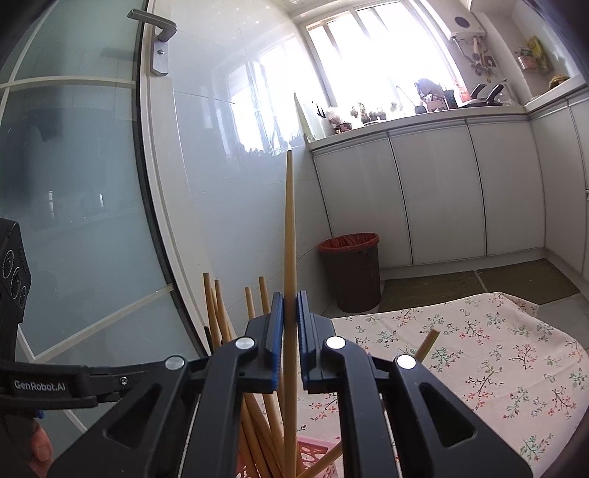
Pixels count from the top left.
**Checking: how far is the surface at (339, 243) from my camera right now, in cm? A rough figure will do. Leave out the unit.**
107

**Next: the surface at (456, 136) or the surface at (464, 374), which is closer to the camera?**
surface at (464, 374)

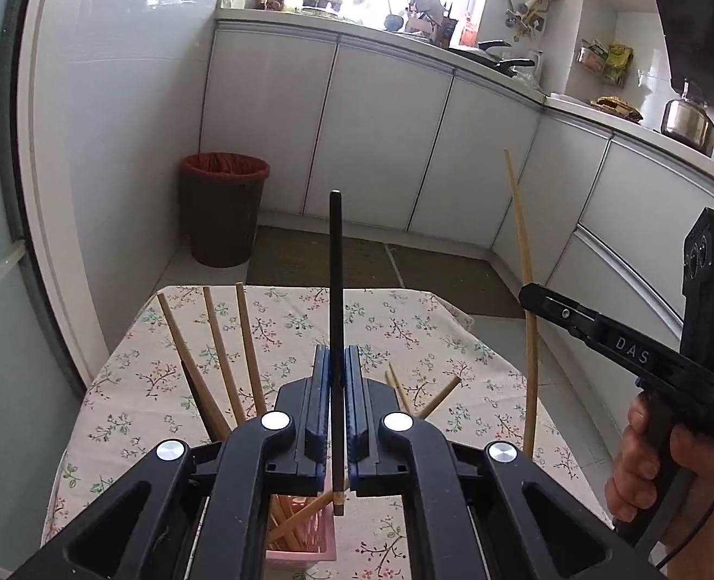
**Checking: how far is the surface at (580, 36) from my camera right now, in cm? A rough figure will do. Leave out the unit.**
99

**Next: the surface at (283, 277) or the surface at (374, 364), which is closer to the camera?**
surface at (374, 364)

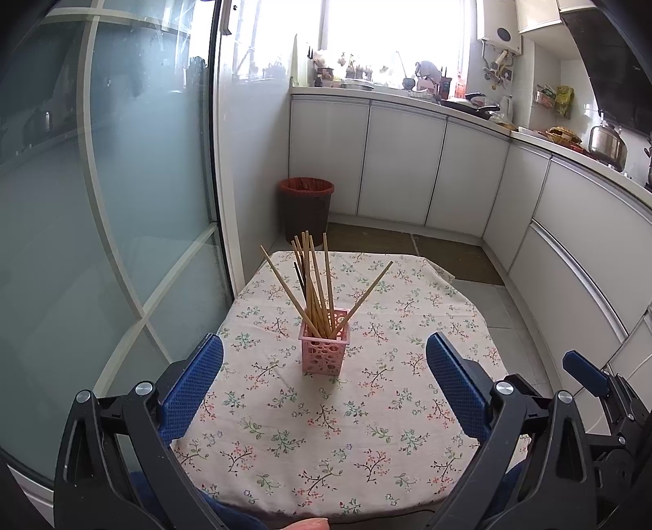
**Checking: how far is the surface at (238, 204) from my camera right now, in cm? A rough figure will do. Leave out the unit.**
80

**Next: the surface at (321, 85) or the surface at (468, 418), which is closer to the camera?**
surface at (468, 418)

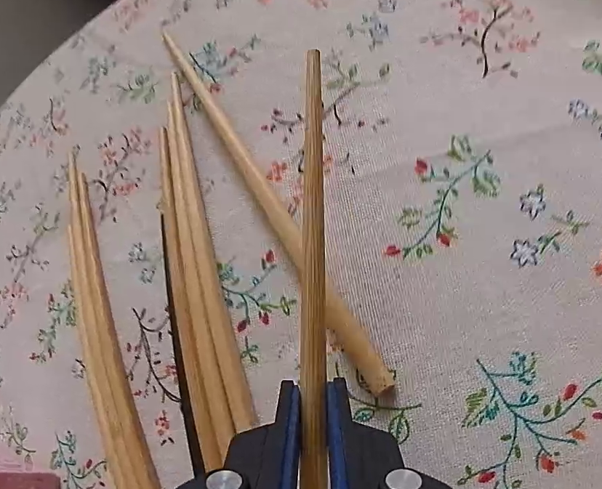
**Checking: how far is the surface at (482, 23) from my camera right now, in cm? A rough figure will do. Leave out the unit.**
18

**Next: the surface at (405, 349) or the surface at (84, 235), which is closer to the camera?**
surface at (405, 349)

